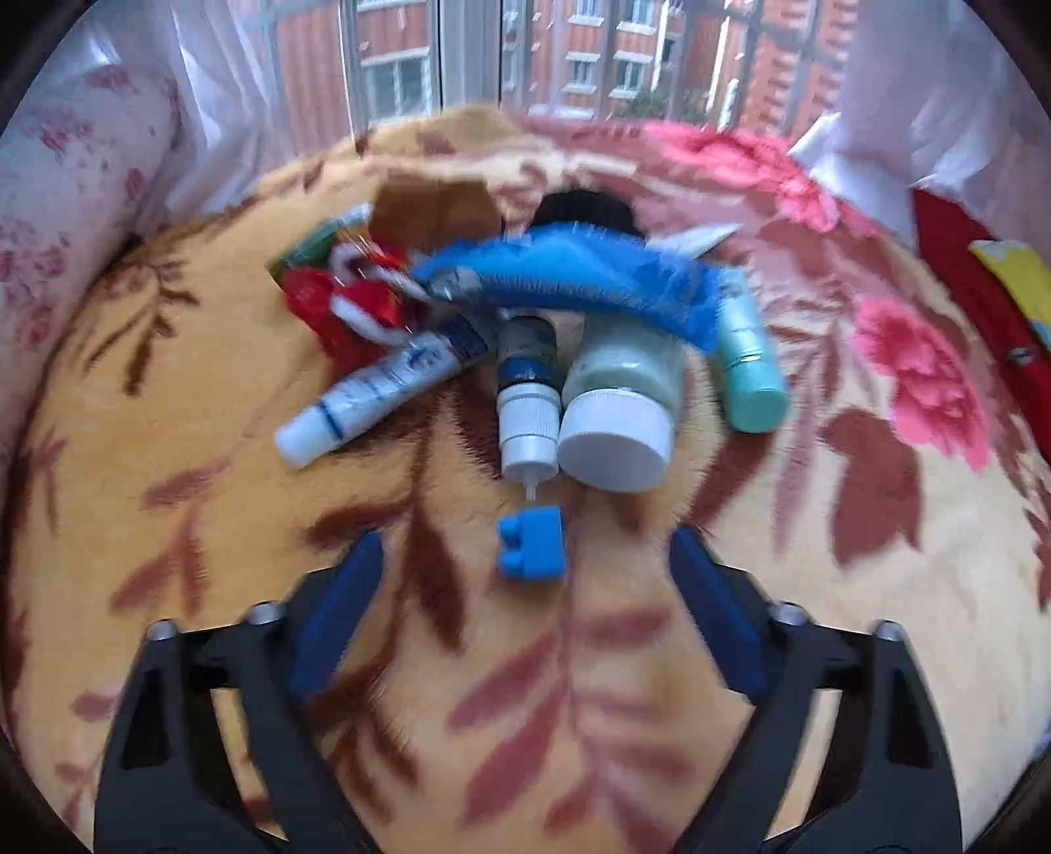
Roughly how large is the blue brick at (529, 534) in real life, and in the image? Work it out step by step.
Physical span ≈ 2.2 cm
Opposite edges: (528, 507), (533, 581)
Apparent span = sqrt((533 - 528)^2 + (581 - 507)^2) = 74 px
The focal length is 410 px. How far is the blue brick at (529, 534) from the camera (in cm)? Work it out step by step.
Depth = focal length * physical span / apparent span = 410 * 2.2 / 74 = 12.2 cm
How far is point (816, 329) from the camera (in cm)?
20.0
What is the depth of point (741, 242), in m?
0.25
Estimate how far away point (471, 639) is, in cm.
10.9
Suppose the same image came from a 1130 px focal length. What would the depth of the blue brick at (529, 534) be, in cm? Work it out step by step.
Depth = focal length * physical span / apparent span = 1130 * 2.2 / 74 = 33.6 cm
